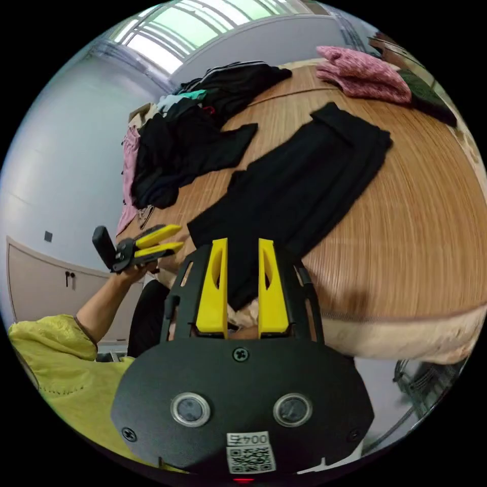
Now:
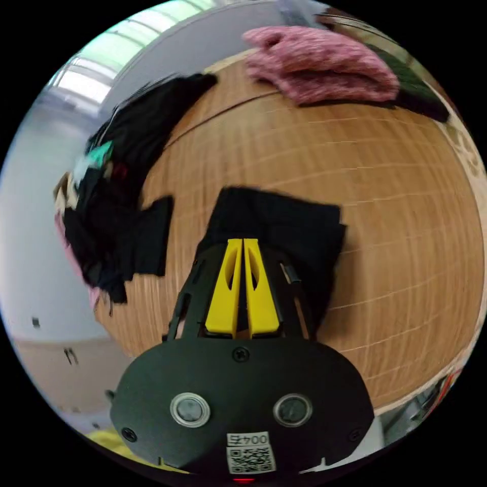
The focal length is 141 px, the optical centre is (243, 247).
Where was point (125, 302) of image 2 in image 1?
[170, 207]
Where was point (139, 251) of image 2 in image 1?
[212, 157]
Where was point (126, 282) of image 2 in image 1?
[183, 187]
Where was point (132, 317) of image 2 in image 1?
[172, 216]
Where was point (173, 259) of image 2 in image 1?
[248, 157]
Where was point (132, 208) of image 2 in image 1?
[217, 129]
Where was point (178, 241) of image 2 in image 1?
[257, 147]
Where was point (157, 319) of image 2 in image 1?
[209, 203]
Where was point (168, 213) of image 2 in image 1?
[251, 133]
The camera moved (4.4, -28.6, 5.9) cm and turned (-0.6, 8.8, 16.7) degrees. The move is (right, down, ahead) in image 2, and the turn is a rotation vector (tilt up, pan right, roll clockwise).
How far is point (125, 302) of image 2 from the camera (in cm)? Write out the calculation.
In image 1: (170, 207)
Lens distortion: too large to triangulate
Estimated depth ≈ 41.3 cm
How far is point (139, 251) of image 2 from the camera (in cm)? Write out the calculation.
In image 1: (212, 157)
Lens distortion: too large to triangulate
Estimated depth ≈ 35.2 cm
